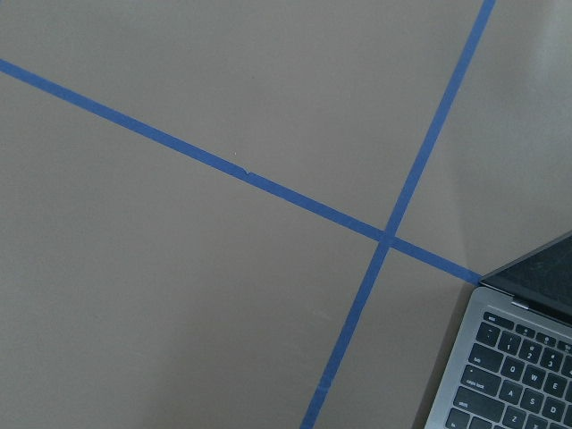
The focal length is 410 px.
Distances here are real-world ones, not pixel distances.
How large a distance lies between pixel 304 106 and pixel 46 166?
23.0cm

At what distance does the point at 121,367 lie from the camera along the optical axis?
34.6cm

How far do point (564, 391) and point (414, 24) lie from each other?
339 mm

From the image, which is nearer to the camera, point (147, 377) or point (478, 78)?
point (147, 377)

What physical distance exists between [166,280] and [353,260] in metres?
0.160

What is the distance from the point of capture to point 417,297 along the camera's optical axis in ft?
1.163

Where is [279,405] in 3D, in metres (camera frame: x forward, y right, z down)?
(0.346, -0.006, 0.158)

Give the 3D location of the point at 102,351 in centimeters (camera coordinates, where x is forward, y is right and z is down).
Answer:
(34.7, -15.4, 11.3)

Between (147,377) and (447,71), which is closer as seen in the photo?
(147,377)

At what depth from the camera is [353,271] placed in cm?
35.5

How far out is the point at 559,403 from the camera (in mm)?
340

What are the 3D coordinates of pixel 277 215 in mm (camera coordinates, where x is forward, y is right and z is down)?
(358, -7, 0)

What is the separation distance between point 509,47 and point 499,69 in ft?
0.075

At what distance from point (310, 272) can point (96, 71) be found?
25.7 centimetres

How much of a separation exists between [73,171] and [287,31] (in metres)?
0.223

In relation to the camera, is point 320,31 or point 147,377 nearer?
point 147,377

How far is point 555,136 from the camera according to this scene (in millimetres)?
367

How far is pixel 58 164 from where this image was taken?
358 mm

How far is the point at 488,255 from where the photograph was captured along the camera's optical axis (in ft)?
1.176

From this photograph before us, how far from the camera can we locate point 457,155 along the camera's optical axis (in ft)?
1.193

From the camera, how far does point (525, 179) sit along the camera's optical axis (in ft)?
1.192
